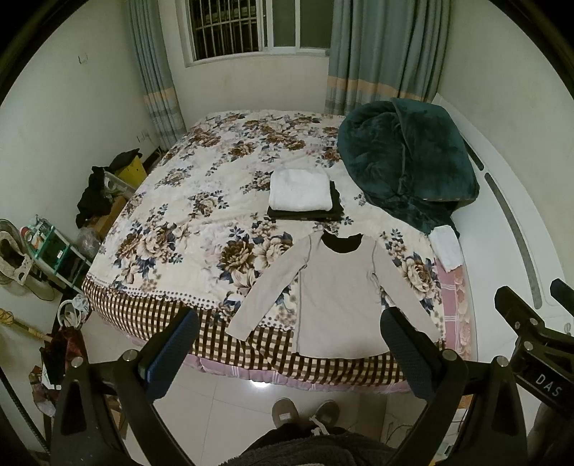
### Which has the larger distance to the camera, point (246, 295) or point (289, 81)? Return JSON.
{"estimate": "point (289, 81)"}

### Can you tell how far the small white cloth at (446, 248) is from the camera (centimetres)? Return JSON.
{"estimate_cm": 80.8}

### Depth difference? the bed at (172, 215) vs. the light grey long-sleeved shirt at (334, 298). Answer in centimetres. Return JSON.
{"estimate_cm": 19.7}

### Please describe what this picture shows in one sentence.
The picture shows a bed with a floral sheet in a room with curtained windows, on which a pale long-sleeved garment is spread out near folded fabric items and a dark teal cloth item, with black gripper parts in the foreground.

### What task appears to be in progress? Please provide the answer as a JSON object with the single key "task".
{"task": "folding clothes on a bed"}

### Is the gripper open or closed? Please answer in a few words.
The gripper is open.

### Looking at this photo, is point (370, 62) farther from the camera than the folded white garment at (300, 189)? Return JSON.
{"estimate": true}

